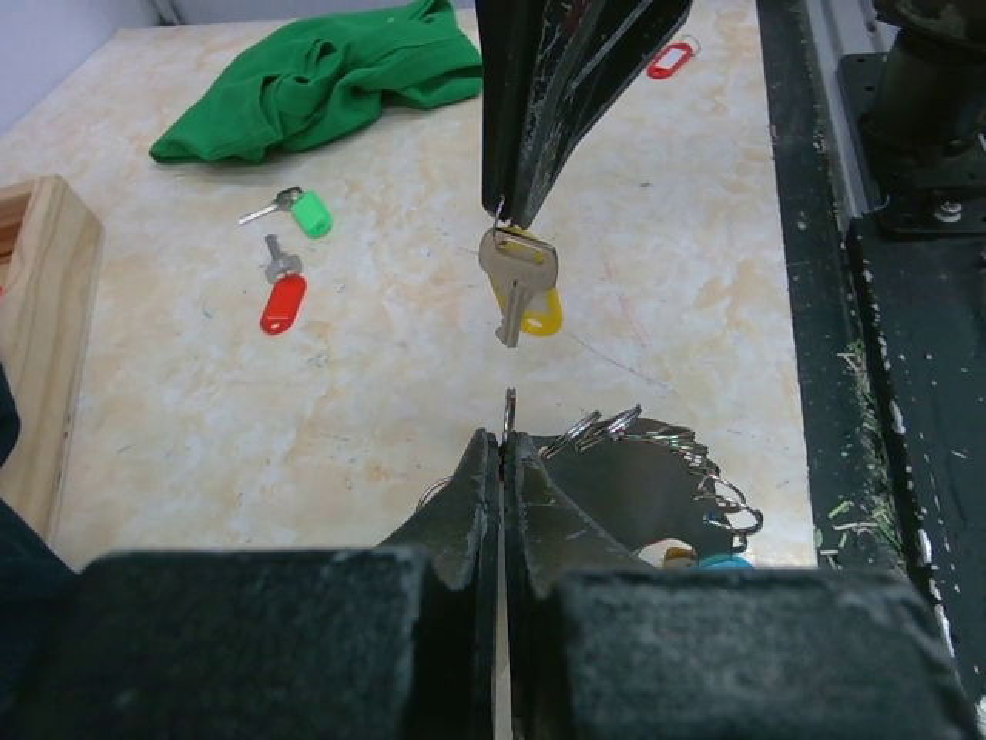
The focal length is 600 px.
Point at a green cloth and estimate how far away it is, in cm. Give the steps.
Location: (324, 77)
Endpoints: (169, 128), (462, 34)
Apparent size = sqrt((462 - 169)^2 + (128 - 34)^2) = 308 px
Real size: about 25.9 cm
Depth = focal length * real size / apparent size = 600 * 25.9 / 308 = 50.5 cm
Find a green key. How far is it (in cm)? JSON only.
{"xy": [302, 208], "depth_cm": 43.4}
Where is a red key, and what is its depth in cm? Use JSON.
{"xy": [279, 302], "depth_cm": 38.8}
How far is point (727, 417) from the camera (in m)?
0.30
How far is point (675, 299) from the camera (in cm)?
34.9
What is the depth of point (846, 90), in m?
0.43
